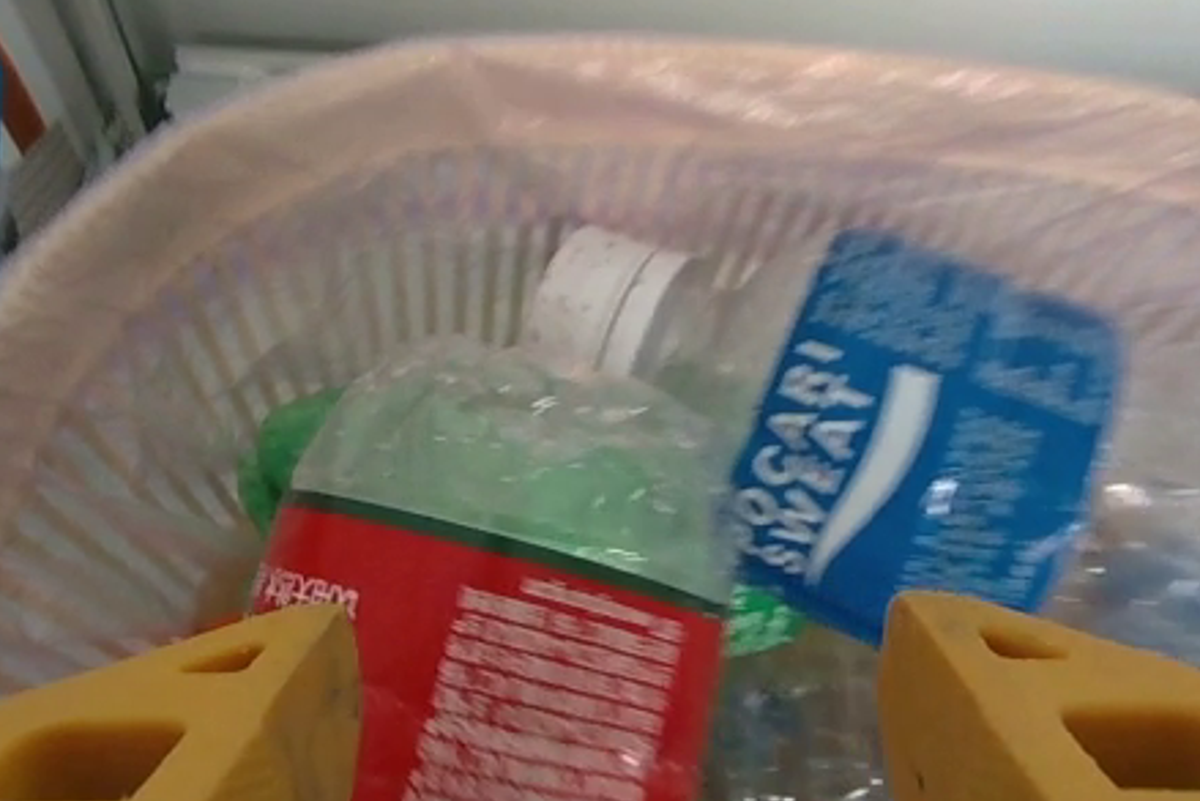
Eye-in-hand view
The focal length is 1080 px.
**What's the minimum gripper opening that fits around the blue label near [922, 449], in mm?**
Approx. 46 mm

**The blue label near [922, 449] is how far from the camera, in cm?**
Approx. 15.2 cm

